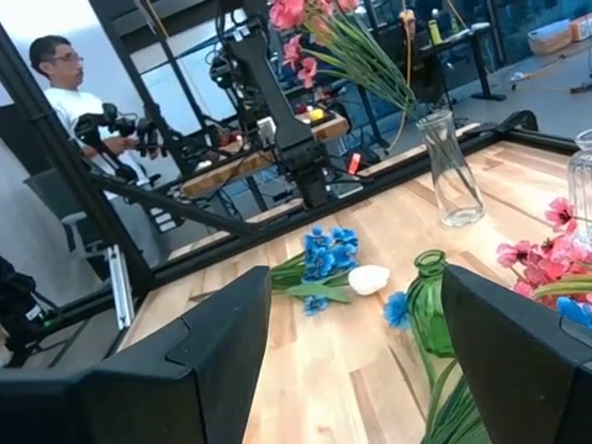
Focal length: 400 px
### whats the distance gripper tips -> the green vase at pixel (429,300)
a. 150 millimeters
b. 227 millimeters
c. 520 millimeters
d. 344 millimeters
b

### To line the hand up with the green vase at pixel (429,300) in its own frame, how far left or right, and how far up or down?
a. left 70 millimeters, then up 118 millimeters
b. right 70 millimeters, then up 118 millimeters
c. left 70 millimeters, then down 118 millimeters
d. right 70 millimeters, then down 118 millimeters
d

